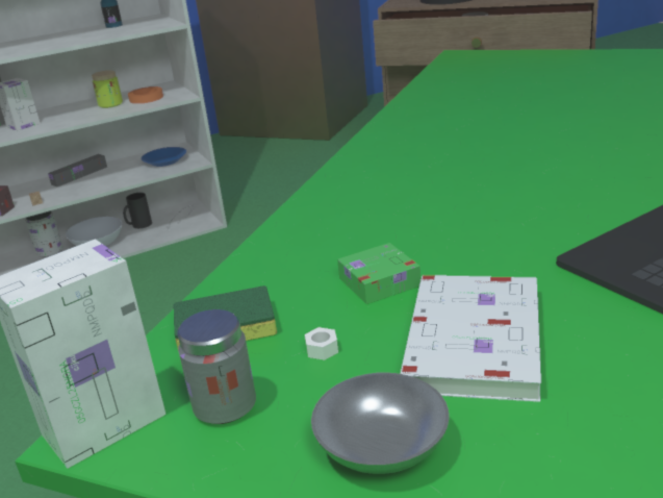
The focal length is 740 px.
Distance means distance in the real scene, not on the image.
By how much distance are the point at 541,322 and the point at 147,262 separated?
177.0cm

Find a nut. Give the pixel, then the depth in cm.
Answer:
[322, 343], 77.7 cm

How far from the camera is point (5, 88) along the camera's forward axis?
2141 mm

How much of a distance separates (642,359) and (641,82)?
3.133 feet

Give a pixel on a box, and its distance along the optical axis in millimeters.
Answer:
[379,273], 870 millimeters

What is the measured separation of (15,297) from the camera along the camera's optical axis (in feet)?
1.984

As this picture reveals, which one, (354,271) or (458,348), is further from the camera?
(354,271)

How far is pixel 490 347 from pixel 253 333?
259mm

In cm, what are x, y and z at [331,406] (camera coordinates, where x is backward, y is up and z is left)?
(-67.6, -14.4, 0.0)

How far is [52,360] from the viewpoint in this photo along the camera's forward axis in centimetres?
62.9

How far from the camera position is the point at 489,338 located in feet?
2.449

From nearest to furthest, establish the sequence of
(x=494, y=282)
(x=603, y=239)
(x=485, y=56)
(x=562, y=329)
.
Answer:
(x=562, y=329) < (x=494, y=282) < (x=603, y=239) < (x=485, y=56)

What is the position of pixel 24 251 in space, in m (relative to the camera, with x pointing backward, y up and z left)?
(-2.506, -0.009, 1.038)

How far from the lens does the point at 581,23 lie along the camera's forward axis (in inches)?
73.11

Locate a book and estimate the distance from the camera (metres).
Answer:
[476,337], 0.750 metres

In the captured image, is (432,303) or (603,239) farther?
(603,239)

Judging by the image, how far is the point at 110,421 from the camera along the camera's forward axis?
0.686 m

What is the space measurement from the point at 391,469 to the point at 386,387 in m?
0.108

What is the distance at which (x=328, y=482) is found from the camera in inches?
24.60

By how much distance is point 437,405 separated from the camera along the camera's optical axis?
2.156ft

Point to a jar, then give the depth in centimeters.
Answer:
[217, 366], 66.7 centimeters
